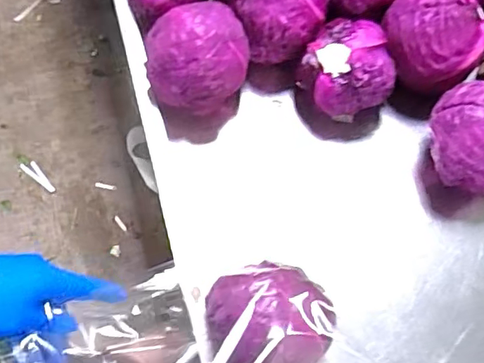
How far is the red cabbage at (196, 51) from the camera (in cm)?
58.2
